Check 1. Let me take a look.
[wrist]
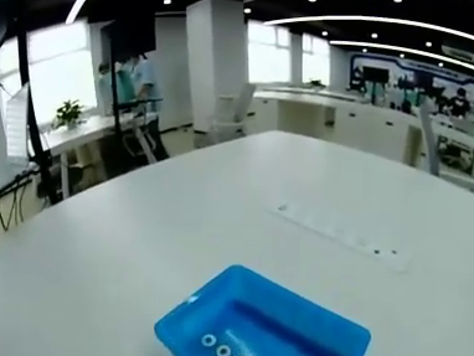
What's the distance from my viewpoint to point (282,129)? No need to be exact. ~3.1m
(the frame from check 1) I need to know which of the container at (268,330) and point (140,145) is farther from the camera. point (140,145)
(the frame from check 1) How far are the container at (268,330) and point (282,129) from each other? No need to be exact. ~3.0m
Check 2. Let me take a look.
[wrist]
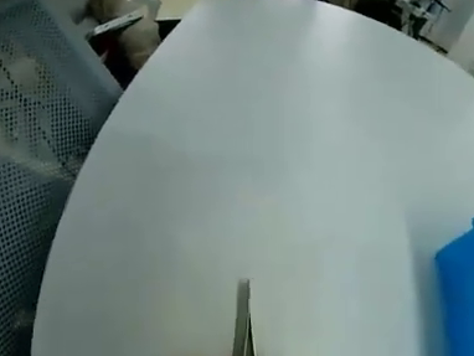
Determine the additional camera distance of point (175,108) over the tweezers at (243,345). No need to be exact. ~0.1m
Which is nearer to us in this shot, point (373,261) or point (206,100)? point (373,261)
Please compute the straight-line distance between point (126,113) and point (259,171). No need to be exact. ~0.1m
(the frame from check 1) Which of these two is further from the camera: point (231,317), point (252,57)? point (252,57)
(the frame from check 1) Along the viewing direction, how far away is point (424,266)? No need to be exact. ~0.3m
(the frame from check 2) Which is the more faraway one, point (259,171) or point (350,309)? point (259,171)
